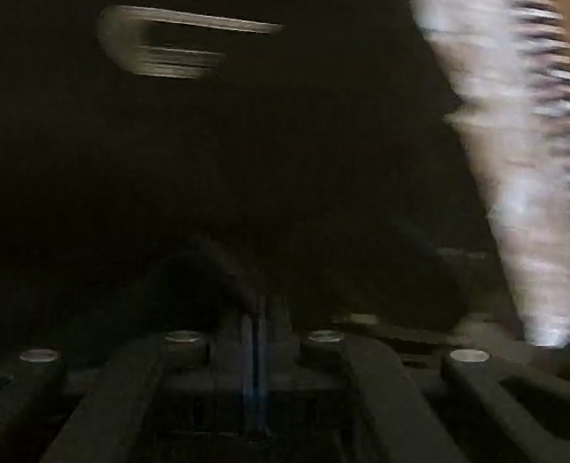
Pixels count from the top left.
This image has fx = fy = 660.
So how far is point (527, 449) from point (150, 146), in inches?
14.9 in

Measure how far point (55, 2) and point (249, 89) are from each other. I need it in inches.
6.6 in

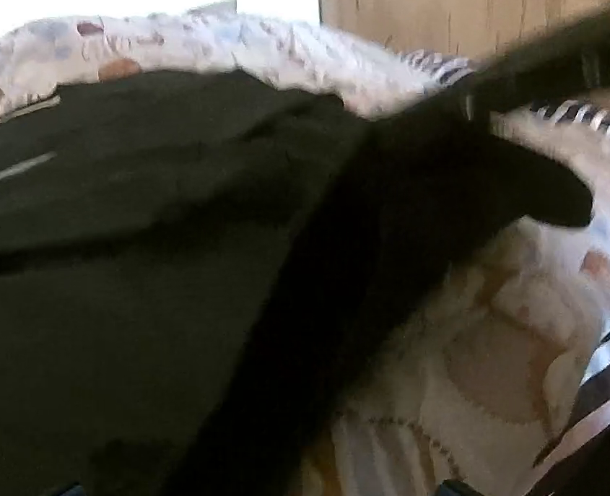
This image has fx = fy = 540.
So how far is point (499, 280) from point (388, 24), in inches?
54.8 in

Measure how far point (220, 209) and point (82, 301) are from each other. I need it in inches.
4.0 in

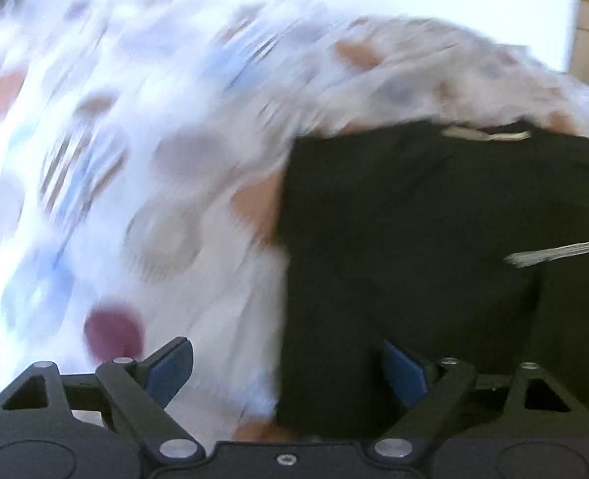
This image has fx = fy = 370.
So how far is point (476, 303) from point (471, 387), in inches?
5.0 in

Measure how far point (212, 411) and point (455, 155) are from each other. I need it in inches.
11.9 in

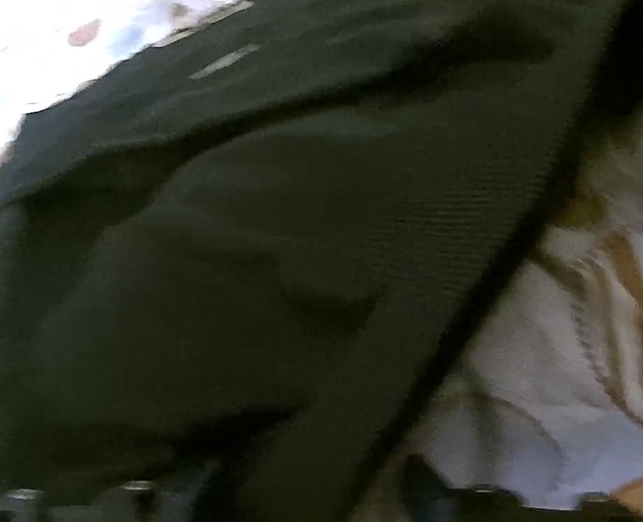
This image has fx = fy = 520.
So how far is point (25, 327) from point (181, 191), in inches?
3.7 in

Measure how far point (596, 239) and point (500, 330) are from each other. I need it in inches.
2.1 in

